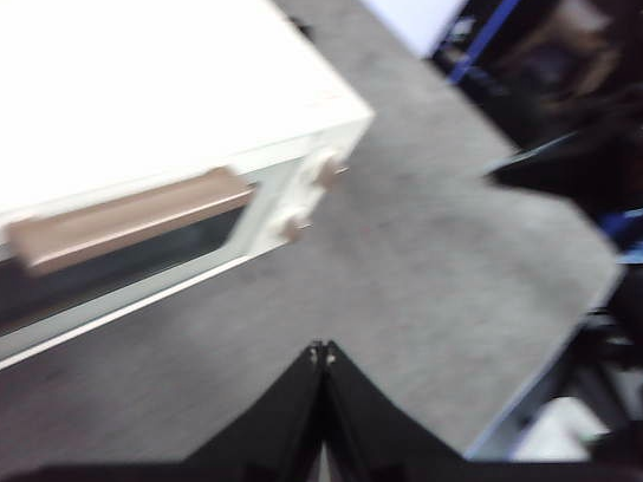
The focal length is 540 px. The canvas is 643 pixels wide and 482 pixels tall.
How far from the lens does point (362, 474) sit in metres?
0.077

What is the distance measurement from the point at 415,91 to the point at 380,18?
0.714ft

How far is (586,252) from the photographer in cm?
86.6

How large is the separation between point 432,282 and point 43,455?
445mm

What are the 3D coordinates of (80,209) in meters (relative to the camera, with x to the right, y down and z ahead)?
(-0.119, -0.015, 0.267)

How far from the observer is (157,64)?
34.3 cm

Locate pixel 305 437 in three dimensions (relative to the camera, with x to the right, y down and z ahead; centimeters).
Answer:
(-0.3, 3.5, 9.4)

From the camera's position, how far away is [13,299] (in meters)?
0.305

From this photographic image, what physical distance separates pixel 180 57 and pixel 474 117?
0.734 metres

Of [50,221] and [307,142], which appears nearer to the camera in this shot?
[50,221]

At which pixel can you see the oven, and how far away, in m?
(111, 73), 0.319 m

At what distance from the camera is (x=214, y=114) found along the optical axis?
337 mm

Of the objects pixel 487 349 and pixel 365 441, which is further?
pixel 487 349

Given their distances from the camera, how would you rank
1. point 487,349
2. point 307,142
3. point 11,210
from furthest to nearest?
point 487,349, point 307,142, point 11,210

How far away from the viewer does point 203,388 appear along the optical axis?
0.444 m

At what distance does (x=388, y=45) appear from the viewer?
100.9 cm

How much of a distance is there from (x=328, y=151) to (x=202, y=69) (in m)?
0.112

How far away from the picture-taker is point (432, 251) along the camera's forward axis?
27.30 inches
